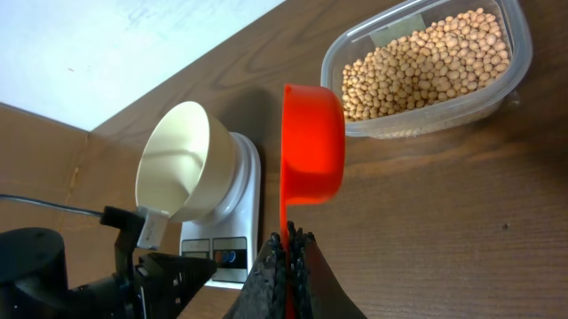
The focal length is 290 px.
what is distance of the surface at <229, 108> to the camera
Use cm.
~50.7 centimeters

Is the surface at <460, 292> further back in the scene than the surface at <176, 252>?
No

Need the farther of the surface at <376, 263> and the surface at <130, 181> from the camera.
The surface at <130, 181>

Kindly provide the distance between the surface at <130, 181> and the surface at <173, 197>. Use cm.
~31.3 centimeters

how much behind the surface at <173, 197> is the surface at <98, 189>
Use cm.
~35.7 centimeters

